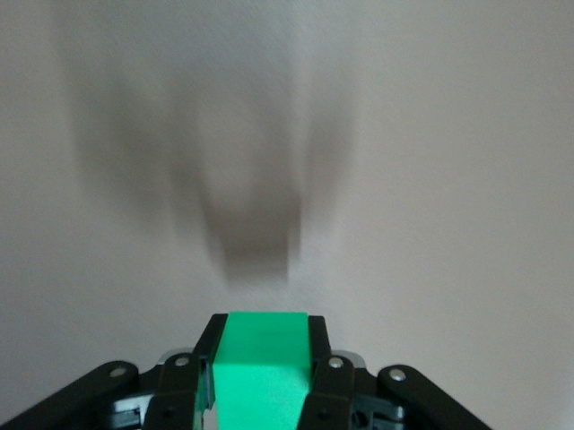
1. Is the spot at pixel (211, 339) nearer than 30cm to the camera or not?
yep
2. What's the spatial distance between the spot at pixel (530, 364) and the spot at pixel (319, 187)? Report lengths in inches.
7.9in
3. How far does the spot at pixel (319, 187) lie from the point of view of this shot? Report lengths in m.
0.185m
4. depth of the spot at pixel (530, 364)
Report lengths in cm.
23.9cm
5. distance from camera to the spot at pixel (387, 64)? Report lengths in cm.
17.0cm
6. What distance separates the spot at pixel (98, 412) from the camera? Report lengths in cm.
9.7cm
